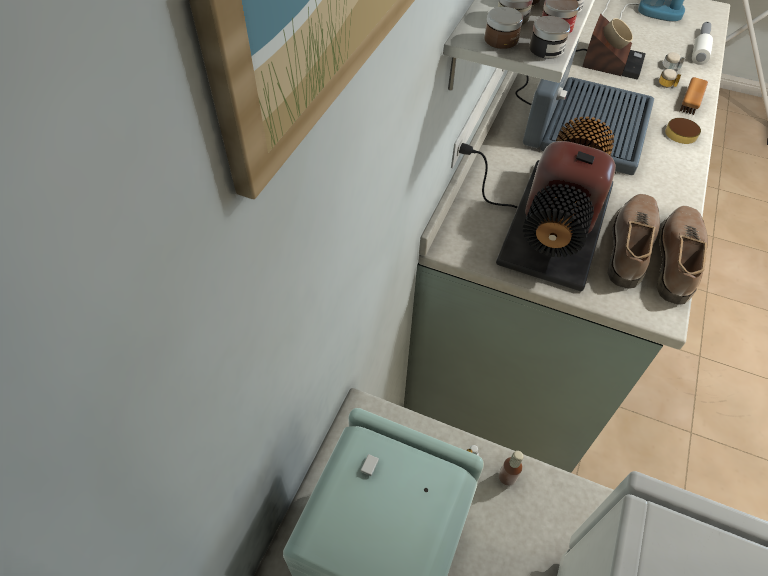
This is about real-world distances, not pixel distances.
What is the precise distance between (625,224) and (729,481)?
1.148 meters

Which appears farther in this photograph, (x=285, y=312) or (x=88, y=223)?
(x=285, y=312)

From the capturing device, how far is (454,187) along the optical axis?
4.665ft

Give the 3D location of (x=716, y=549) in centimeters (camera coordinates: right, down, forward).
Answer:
(36.7, 28.9, 65.8)

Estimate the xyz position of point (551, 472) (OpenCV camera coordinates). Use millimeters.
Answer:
(297, 327, 1057)

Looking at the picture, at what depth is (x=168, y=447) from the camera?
551 mm

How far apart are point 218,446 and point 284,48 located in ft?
1.384

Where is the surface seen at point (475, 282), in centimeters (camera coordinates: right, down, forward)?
(20.8, -1.3, 135.6)

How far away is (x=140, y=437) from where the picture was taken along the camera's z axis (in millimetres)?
500

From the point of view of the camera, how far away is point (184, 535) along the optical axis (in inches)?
25.56

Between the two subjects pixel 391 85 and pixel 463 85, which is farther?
pixel 463 85

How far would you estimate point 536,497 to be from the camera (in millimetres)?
1029

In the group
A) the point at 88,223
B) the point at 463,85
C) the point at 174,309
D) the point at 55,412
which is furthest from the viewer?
the point at 463,85

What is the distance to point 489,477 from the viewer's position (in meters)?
1.049

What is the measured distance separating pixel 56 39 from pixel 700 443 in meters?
2.227

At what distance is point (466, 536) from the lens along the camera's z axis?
988mm

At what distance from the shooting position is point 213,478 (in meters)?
0.673

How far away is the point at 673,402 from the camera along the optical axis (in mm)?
2122

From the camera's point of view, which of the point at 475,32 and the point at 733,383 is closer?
the point at 475,32

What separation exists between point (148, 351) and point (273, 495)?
1.699 ft

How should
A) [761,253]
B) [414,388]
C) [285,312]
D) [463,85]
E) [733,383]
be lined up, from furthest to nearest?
[761,253]
[733,383]
[414,388]
[463,85]
[285,312]

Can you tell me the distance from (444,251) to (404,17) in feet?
2.190

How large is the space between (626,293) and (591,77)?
83.3 centimetres
